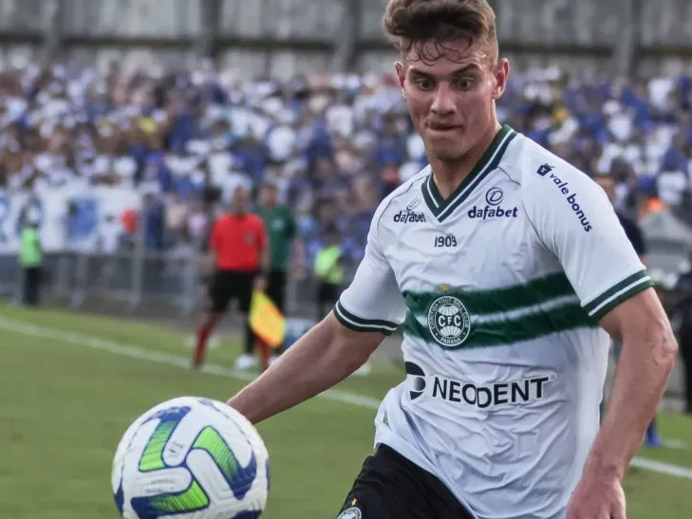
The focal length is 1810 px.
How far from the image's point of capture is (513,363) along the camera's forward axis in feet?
15.7

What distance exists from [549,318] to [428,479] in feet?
1.82

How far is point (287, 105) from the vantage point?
3860cm

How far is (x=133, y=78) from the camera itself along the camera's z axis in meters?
42.1

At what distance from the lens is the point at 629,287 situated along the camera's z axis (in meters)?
4.40

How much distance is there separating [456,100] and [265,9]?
4330cm

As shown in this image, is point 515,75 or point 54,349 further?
point 515,75

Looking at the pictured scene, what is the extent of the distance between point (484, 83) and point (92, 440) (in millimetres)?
9380

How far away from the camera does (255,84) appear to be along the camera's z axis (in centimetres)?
4009

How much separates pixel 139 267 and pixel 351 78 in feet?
33.1

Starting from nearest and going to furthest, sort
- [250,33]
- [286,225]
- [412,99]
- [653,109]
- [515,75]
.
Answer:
[412,99], [286,225], [653,109], [515,75], [250,33]

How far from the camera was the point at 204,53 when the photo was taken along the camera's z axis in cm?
4787

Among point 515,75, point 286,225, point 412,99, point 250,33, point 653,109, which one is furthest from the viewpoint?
point 250,33

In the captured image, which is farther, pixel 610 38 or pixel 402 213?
pixel 610 38

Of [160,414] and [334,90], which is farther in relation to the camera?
[334,90]

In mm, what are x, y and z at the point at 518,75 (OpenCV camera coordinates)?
(3829, -4082, 40138)

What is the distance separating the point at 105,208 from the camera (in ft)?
103

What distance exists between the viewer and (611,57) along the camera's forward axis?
4400cm

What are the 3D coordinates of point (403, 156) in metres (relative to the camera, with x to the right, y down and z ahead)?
(1.08, -1.93, 33.77)

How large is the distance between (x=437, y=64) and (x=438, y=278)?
581 millimetres

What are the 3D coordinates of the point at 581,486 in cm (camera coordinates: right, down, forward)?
(55, 53, 425)

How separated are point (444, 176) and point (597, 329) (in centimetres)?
59

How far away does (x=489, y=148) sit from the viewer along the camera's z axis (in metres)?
4.93
